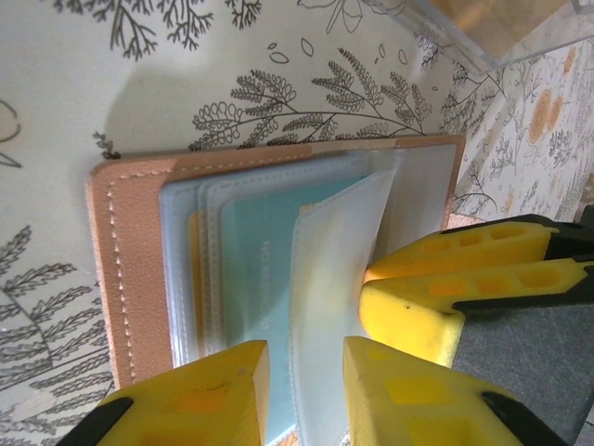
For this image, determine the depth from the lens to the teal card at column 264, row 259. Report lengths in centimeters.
Estimated at 10 cm.

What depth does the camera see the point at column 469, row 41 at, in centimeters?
It's 14 cm away.

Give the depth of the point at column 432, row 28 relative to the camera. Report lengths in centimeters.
Around 13 cm.

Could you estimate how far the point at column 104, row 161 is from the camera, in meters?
About 0.07 m from the camera.

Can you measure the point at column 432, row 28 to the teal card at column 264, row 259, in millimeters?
I'd say 106 mm.

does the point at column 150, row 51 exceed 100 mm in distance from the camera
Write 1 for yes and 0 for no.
0

